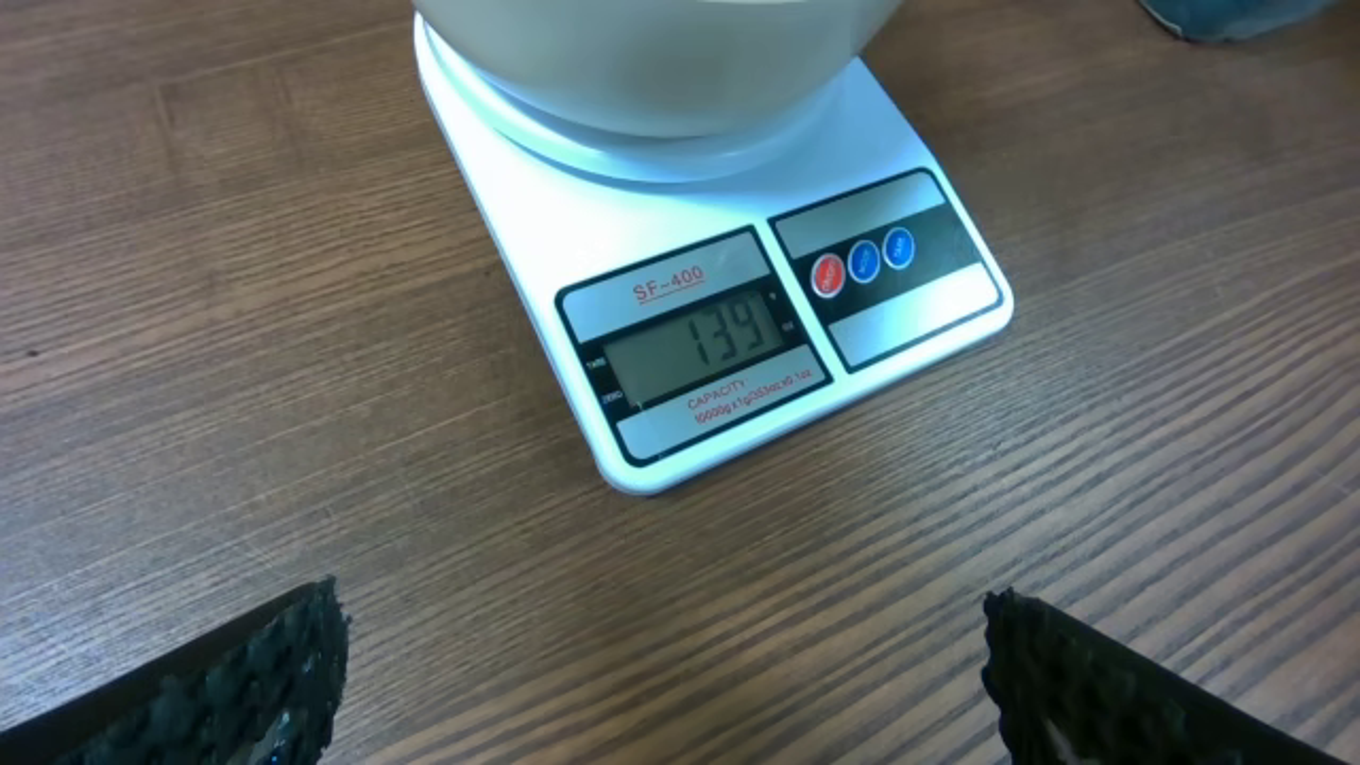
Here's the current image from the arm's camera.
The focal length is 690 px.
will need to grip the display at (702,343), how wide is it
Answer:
1.9 cm
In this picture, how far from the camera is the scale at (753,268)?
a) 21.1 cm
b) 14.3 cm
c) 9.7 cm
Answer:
a
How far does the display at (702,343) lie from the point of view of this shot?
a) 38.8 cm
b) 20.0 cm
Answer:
b
